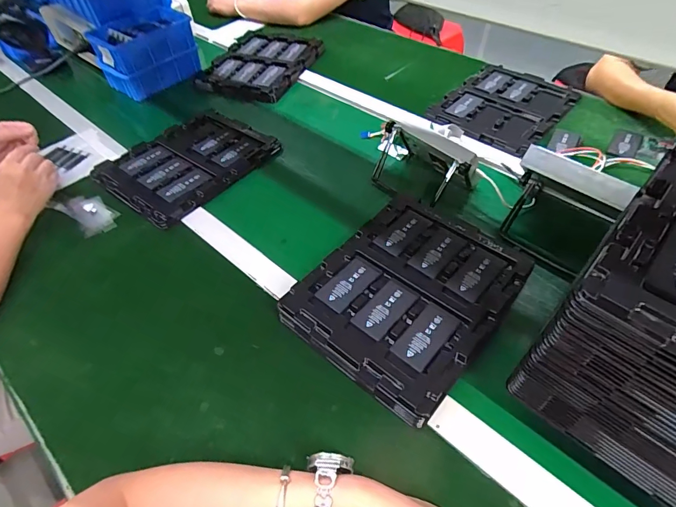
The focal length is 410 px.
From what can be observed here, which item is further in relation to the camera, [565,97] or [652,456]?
[565,97]

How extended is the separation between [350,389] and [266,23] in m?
1.096

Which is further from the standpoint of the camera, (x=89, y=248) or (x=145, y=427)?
(x=89, y=248)

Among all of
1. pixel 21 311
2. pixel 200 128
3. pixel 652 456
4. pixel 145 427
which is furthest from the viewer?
pixel 200 128

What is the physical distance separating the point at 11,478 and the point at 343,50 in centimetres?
143.6

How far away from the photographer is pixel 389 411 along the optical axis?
45.1 centimetres

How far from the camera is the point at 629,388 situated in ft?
0.983

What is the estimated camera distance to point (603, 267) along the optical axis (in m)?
0.289

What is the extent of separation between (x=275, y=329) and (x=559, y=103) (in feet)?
2.453

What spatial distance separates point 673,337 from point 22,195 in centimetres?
77.2

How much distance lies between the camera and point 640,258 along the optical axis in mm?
299

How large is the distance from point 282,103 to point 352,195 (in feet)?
1.092

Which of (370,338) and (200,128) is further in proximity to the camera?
(200,128)

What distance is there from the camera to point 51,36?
98.6 cm

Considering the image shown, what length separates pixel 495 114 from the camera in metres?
0.835

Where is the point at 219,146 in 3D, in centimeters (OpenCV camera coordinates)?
(-22.5, -20.5, 77.6)

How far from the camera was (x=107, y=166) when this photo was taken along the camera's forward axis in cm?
72.9

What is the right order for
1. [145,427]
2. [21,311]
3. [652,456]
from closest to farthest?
[652,456], [145,427], [21,311]

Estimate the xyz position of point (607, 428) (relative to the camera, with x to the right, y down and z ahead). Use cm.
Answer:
(22.3, 14.5, 33.7)

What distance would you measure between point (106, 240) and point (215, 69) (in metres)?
0.533

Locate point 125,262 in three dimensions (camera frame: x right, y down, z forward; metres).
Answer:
(-0.318, 0.014, 0.608)

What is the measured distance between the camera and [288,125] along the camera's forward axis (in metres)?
0.826

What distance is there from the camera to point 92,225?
65.2 centimetres
